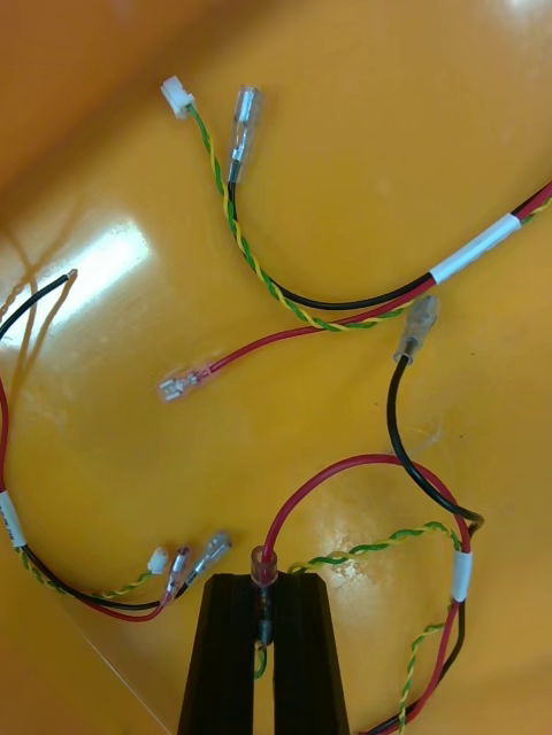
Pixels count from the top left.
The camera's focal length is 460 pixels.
Operator: I'm trying to tell which is farther from the camera, the point at (513, 44) or the point at (451, 565).
[a] the point at (513, 44)
[b] the point at (451, 565)
Robot: b
Operator: I'm trying to tell which is farther from the camera, the point at (384, 628) or the point at (236, 107).
[a] the point at (384, 628)
[b] the point at (236, 107)
Robot: a
Operator: Measure how far the point at (299, 121) and the point at (451, 565) are from each other.
[a] 23.8 cm
[b] 40.1 cm
[c] 14.2 cm
Robot: c
Operator: Work out how far the point at (145, 68) is from the camera's viewpoint.
[a] 11.3 cm
[b] 19.0 cm
[c] 6.7 cm
Robot: a
